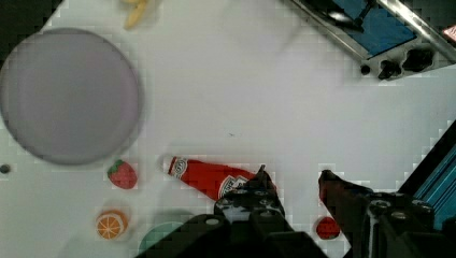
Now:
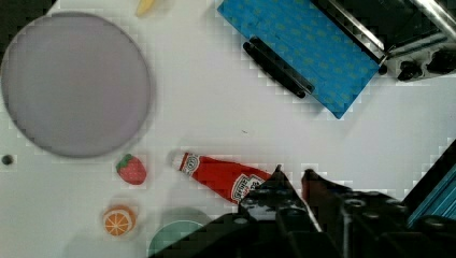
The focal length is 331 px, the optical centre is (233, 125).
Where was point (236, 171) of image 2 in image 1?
[223, 173]
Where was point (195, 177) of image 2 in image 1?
[183, 180]
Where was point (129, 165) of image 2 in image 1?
[120, 170]
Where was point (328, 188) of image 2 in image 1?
on the gripper
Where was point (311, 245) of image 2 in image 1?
on the gripper
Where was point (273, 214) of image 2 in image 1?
on the gripper
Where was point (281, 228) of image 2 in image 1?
on the gripper
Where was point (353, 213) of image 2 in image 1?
on the gripper
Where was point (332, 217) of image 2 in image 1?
on the gripper
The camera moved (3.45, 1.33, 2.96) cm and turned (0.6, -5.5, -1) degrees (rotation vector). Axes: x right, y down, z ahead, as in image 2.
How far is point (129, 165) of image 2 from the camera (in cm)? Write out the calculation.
In image 1: (120, 170)
Lens distortion: small
Corrected for the turn = (120, 170) rotated by (-0.6, 5.5, 1) degrees = (154, 171)
Disparity in x = 154 - 129 = 25 px
Pixels from centre = 154 - 233 = -79 px
Depth = (focal length * move right - pixels from centre * move ahead) / disparity = (331 * 3.45 - (-79) * 2.96) / 25 = (1141.95 - (-233.84)) / 25 = 1375.79 / 25 = 55.0 cm
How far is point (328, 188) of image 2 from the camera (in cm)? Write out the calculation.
In image 1: it moves with the camera, so can't triangulate
Depth by eye ≈ 14.5 cm
